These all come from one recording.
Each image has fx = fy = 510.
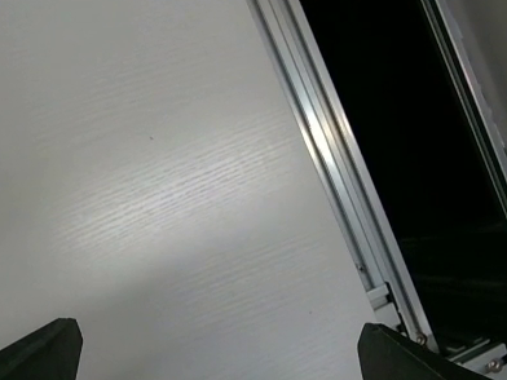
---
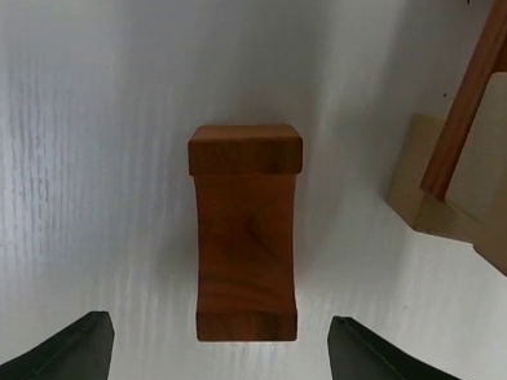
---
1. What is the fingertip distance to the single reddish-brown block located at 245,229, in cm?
3.2 centimetres.
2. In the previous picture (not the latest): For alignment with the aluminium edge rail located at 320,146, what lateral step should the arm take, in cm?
8.5 centimetres right.
